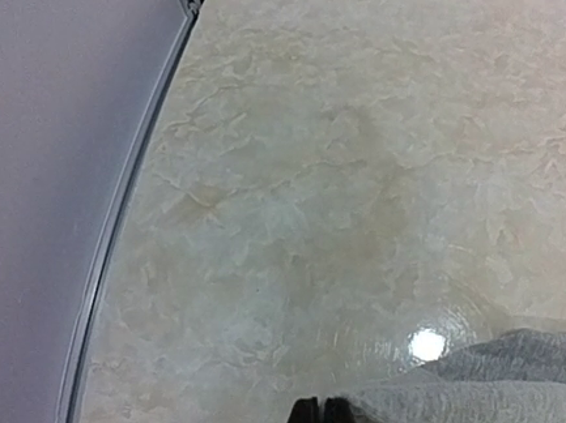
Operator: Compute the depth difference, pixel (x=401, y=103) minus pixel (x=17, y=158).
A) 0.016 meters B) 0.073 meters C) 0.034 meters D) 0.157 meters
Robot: B) 0.073 meters
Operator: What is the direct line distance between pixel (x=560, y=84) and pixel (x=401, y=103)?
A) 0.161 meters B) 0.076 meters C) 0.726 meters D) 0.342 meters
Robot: A) 0.161 meters
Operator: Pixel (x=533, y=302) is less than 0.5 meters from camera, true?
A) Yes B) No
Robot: A) Yes
